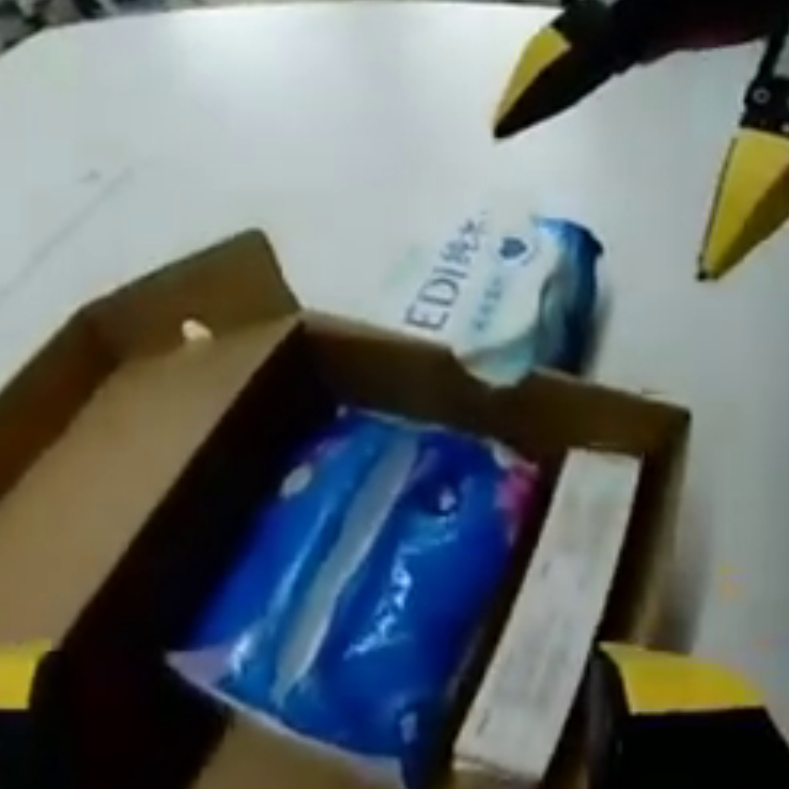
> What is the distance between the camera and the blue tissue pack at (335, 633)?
Estimated at 20.8 cm.
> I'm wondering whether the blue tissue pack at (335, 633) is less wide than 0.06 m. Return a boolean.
False
